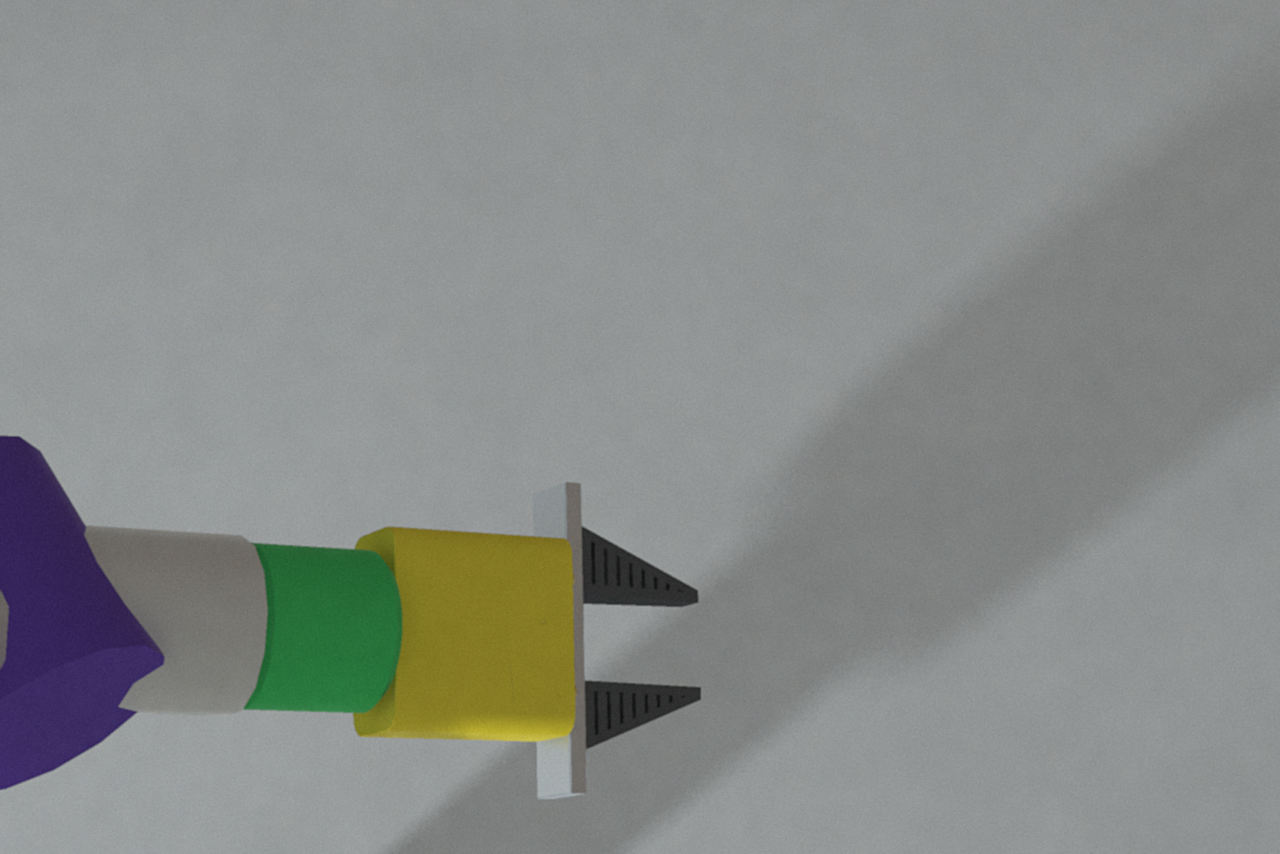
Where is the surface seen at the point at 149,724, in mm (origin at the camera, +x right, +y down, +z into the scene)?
(-200, 122, 1063)

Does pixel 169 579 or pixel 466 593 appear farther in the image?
pixel 466 593

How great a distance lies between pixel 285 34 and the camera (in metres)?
1.200

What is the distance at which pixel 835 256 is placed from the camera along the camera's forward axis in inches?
45.57

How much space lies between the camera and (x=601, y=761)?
1.060m

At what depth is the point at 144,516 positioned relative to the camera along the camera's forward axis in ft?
3.610

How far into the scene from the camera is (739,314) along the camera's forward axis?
3.756 ft

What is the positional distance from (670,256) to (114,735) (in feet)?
1.046

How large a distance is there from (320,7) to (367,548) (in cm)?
49.3

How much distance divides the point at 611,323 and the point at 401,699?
16.31 inches

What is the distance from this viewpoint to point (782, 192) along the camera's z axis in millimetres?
1170

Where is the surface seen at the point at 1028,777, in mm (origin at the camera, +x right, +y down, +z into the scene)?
(158, 143, 1060)

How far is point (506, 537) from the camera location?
30.70 inches

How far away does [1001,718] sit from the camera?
1070 mm

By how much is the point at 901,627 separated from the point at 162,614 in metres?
0.447

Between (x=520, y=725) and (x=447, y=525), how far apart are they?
13.32 inches

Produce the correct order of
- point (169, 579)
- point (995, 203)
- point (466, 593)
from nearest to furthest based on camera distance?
point (169, 579) < point (466, 593) < point (995, 203)

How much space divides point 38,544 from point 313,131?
1.686 feet

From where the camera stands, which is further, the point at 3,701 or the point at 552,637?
the point at 552,637

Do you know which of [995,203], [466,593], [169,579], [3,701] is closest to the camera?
[3,701]

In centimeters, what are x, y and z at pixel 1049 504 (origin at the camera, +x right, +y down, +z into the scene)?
(17.5, 3.3, 111.0)

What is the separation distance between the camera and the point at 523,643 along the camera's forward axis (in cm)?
77.3

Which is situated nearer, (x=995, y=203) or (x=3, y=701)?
(x=3, y=701)
